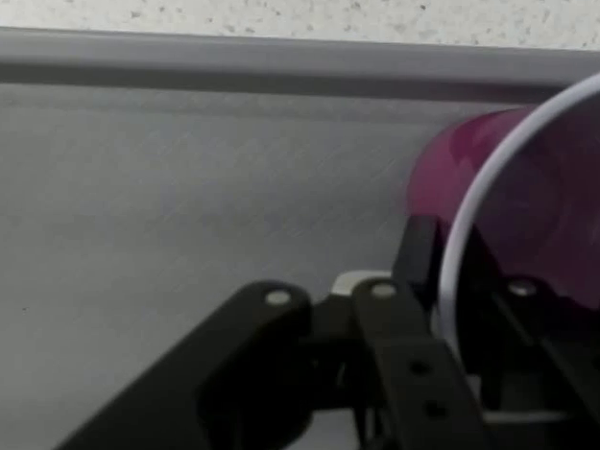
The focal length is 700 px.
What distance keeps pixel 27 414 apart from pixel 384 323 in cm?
22.5

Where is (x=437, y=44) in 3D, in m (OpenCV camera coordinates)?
(0.048, -0.063, 0.242)

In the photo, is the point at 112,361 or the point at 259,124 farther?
the point at 112,361

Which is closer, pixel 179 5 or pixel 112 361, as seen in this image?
pixel 179 5

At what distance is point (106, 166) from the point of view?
0.26 metres

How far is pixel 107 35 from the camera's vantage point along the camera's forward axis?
0.758 feet

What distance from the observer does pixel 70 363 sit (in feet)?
0.93

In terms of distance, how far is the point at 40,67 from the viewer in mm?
240

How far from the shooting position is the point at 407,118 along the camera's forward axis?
0.817ft

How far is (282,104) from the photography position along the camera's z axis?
24.9 centimetres

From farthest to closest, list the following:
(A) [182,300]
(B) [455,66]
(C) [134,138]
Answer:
(A) [182,300] → (C) [134,138] → (B) [455,66]

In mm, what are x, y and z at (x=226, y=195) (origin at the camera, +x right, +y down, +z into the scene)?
(-27, -11, 260)

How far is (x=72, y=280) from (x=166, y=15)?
0.11 m

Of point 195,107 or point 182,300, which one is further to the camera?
point 182,300

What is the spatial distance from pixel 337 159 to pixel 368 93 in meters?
0.03

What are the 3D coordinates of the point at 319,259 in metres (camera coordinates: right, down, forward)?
(0.007, 0.013, 0.267)

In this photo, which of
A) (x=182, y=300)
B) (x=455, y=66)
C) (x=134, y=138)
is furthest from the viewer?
(x=182, y=300)

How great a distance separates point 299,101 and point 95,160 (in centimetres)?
7.8

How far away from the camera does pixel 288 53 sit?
232 mm

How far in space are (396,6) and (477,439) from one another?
18.5 cm

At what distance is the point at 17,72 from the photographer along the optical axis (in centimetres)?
24.3

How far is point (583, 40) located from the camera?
240 mm
